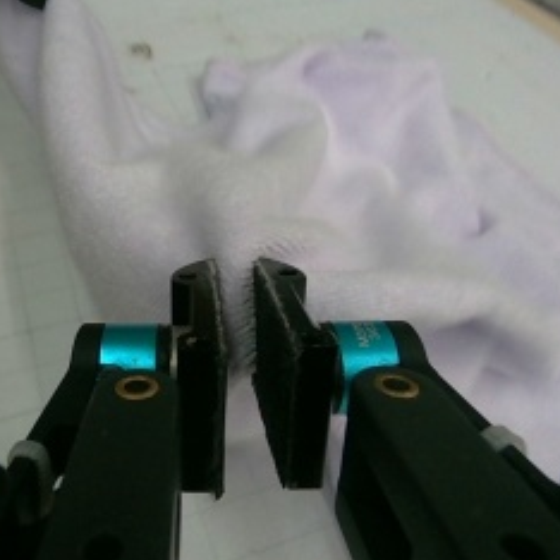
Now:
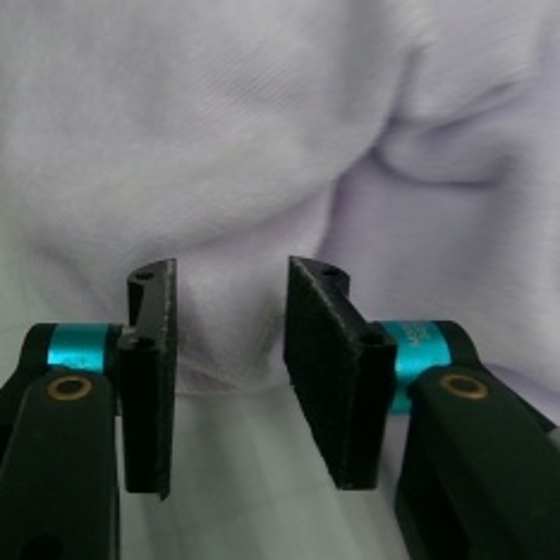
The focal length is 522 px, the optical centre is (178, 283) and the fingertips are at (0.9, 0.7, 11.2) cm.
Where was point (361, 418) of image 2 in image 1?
[302, 418]
